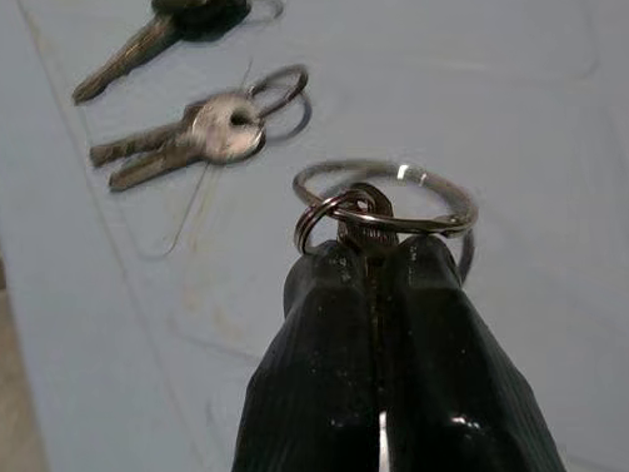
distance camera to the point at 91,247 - 12.8 centimetres
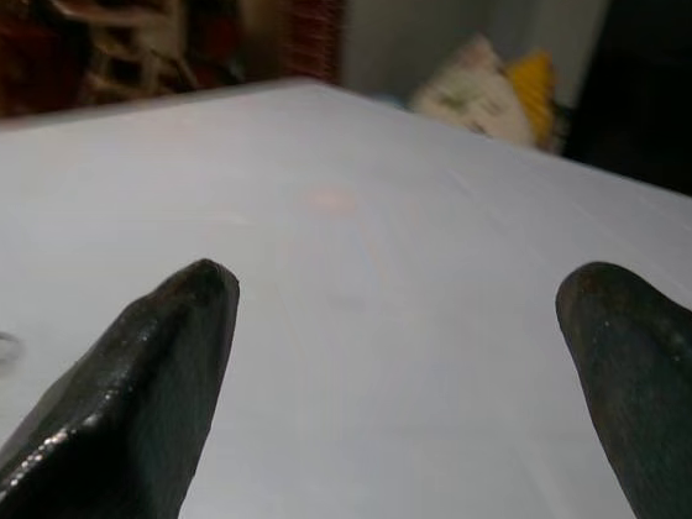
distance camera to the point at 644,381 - 7.4 centimetres
